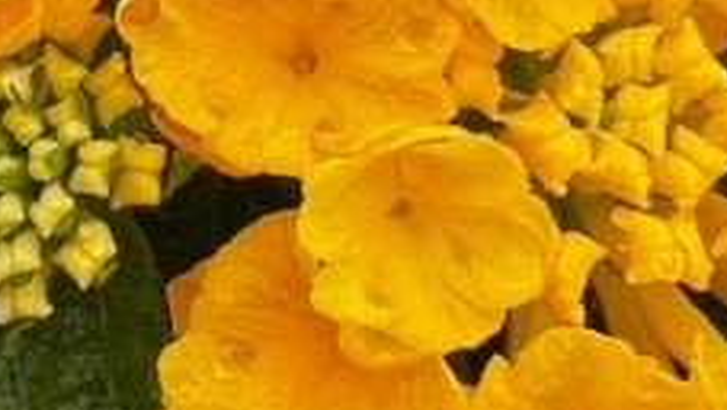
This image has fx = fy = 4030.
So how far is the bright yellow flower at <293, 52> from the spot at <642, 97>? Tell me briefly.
My estimate is 1.9 centimetres.
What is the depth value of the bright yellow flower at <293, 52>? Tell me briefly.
21.6 centimetres or so.
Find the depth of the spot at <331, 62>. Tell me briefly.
It's 21.5 centimetres away.
